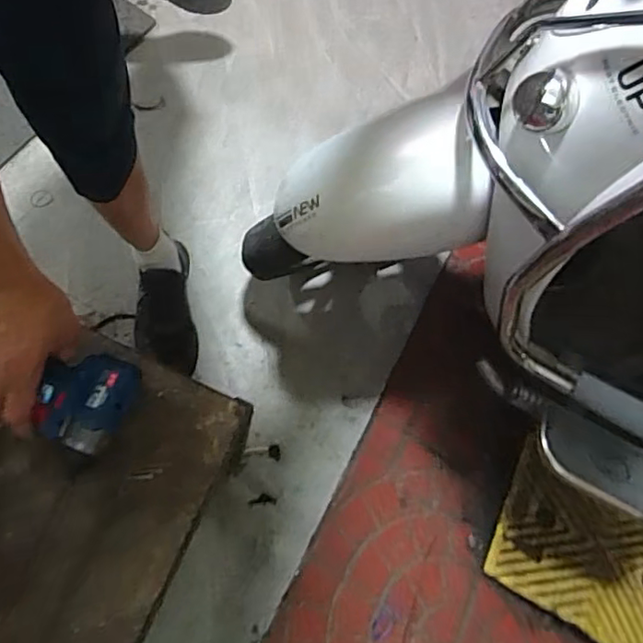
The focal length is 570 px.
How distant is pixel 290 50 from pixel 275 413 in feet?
3.017

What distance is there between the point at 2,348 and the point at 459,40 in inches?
53.84

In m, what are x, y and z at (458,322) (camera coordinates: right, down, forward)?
(0.246, -0.008, 1.105)

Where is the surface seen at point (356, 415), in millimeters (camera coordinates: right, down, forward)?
(52, 150, 1030)

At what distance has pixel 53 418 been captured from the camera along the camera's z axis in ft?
1.844

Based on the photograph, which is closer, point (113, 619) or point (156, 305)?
point (113, 619)

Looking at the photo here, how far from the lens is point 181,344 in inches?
37.74

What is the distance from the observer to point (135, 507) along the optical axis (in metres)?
0.589

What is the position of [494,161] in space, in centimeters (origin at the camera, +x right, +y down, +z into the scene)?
(16.8, -16.2, 56.8)

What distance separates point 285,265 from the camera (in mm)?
870

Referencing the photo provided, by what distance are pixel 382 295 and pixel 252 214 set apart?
310 mm

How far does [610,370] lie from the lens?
80.7cm

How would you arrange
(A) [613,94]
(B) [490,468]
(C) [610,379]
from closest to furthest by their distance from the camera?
(A) [613,94] < (C) [610,379] < (B) [490,468]

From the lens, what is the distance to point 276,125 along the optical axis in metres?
1.262

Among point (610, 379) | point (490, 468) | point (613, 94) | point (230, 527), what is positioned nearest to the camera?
point (613, 94)

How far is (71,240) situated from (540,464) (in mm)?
935

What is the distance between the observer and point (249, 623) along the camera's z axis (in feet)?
2.932

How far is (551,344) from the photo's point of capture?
0.804 meters

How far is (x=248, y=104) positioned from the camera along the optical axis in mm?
1282

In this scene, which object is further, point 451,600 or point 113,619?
point 451,600

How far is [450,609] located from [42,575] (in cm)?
64.2

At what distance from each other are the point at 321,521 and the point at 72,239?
67.8cm
